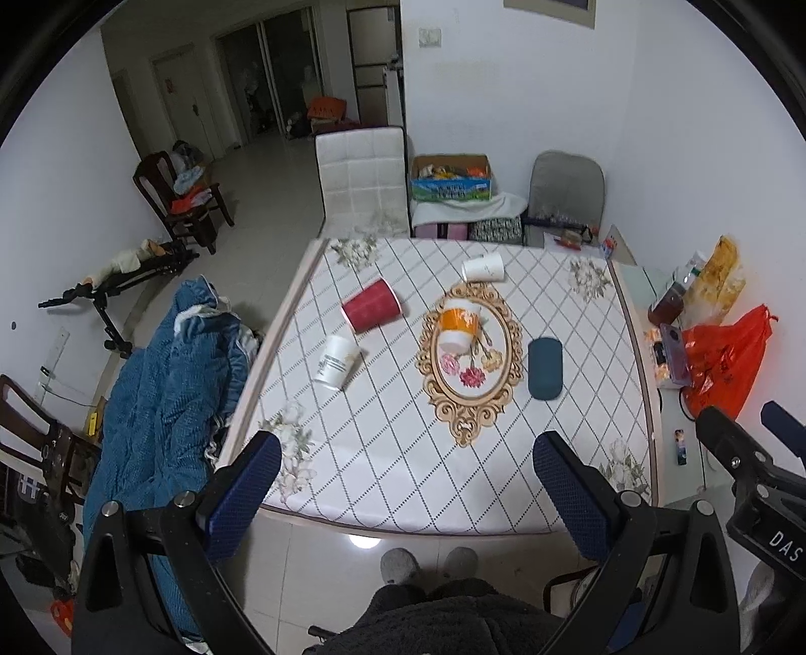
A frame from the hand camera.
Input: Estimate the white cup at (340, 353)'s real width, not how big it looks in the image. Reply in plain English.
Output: The estimated width of the white cup at (340, 353) is 6.1 cm.
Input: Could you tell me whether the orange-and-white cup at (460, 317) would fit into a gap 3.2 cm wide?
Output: no
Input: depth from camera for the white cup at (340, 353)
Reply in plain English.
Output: Looking through the camera, the white cup at (340, 353) is about 55.8 cm away.
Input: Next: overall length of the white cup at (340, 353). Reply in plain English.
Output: A ruler laid along the white cup at (340, 353) would read about 9.5 cm.
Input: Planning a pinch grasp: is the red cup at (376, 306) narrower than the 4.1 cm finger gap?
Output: no
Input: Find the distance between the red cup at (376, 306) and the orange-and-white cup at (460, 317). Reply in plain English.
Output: In the real scene, the red cup at (376, 306) and the orange-and-white cup at (460, 317) are separated by 16.7 cm, point to point.
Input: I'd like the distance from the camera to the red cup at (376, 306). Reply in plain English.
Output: The camera's distance to the red cup at (376, 306) comes out to 61.3 cm.
